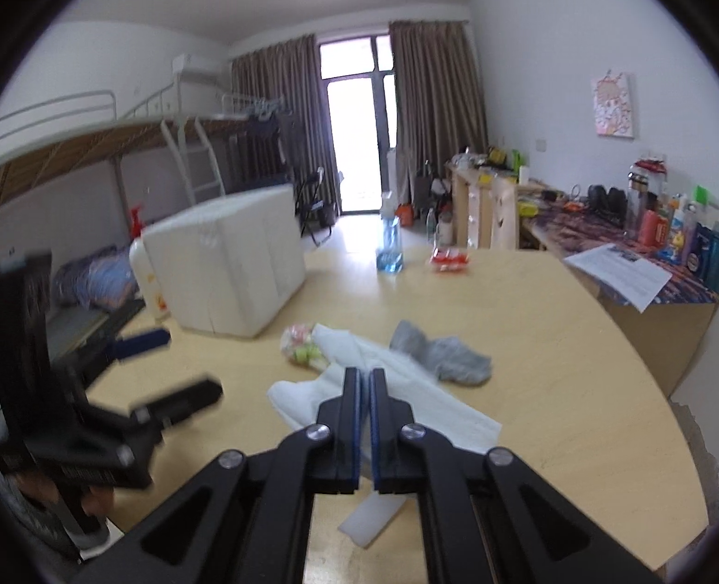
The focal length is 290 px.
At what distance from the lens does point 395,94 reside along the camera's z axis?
2.901 metres

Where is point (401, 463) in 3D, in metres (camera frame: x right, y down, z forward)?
(0.011, 0.047, 0.068)

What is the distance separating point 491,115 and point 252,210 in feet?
11.110

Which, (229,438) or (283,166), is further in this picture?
(283,166)

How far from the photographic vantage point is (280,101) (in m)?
2.999

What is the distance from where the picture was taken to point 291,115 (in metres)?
3.045

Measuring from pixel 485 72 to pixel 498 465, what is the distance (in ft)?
12.304

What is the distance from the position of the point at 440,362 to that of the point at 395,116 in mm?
3748

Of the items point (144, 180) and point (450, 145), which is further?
point (450, 145)

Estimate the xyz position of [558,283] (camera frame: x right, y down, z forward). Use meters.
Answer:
(0.333, -0.018, 0.394)

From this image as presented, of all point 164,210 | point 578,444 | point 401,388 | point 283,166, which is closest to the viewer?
point 401,388

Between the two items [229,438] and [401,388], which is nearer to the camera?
[401,388]

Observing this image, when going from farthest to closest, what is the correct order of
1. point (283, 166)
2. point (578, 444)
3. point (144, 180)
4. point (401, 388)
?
point (283, 166) > point (144, 180) > point (578, 444) > point (401, 388)

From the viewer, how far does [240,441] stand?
210mm

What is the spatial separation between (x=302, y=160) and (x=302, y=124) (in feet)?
1.682

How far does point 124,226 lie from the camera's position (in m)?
1.947

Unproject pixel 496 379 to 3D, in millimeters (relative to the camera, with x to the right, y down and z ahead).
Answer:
(135, 85, 247)

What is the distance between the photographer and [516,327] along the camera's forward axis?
1.027 feet

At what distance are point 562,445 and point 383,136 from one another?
151.38 inches

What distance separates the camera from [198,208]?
409 mm

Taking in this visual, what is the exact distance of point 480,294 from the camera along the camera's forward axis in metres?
0.389

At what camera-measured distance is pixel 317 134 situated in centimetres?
331.4

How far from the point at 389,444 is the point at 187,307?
14.60 inches
